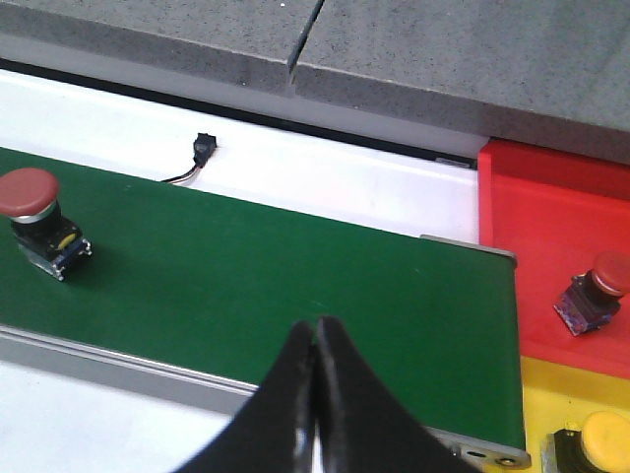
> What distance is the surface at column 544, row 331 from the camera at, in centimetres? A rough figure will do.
43
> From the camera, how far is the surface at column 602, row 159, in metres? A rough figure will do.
0.50
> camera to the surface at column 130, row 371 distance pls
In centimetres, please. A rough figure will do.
33
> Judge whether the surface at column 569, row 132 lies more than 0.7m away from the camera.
no
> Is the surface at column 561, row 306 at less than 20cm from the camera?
no
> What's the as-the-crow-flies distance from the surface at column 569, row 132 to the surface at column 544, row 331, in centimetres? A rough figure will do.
20
